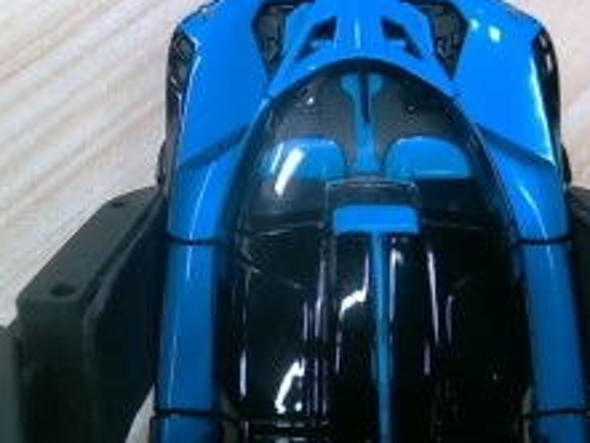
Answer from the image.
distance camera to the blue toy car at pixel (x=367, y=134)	8.0 cm.
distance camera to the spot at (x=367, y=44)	8.3 cm.
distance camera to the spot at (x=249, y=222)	7.8 cm.
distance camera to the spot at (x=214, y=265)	7.8 cm.
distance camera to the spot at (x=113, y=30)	12.7 cm.
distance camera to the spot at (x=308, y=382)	7.0 cm.
